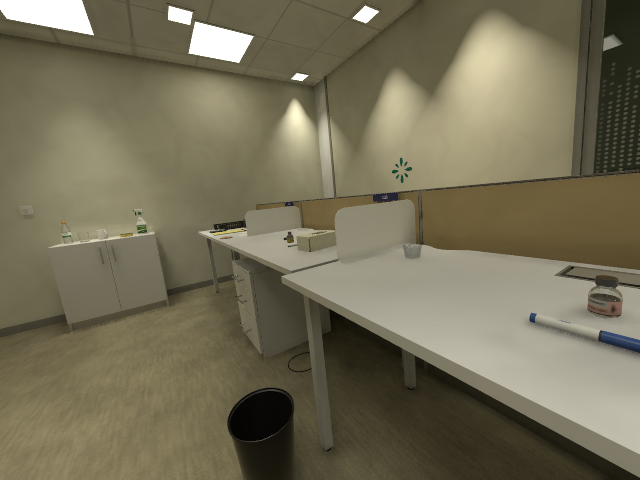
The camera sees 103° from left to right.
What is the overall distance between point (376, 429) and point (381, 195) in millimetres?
1129

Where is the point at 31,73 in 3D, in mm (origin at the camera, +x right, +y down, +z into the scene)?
(-2683, -1548, 2387)

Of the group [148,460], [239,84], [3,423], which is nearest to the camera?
[148,460]

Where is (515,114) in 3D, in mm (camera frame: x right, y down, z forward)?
(1461, -938, 1917)

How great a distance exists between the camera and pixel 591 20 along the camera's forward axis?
5.039ft

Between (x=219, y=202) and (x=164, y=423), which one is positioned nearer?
(x=164, y=423)

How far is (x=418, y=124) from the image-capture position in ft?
8.50

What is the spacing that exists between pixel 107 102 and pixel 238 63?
1.49 meters

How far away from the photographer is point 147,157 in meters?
2.91

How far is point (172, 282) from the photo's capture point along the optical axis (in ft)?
10.36

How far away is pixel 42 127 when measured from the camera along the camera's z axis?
2.45 meters

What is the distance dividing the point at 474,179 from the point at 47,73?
4.08 m

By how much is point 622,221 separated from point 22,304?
418.4cm

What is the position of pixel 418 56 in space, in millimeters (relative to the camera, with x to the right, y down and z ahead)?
(948, -1767, 2471)

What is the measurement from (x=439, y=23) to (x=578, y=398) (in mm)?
2963

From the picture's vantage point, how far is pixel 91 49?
8.498 feet

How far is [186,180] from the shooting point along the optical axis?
3143mm

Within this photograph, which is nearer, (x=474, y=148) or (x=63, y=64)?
(x=474, y=148)

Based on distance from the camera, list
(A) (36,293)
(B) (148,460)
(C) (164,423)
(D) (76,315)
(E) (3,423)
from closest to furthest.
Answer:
(B) (148,460) → (C) (164,423) → (E) (3,423) → (D) (76,315) → (A) (36,293)

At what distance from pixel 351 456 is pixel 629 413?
3.278 feet

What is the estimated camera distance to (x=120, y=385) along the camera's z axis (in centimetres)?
155.6

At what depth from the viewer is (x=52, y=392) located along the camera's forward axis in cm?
155.3

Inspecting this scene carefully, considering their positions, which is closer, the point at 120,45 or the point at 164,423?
the point at 164,423
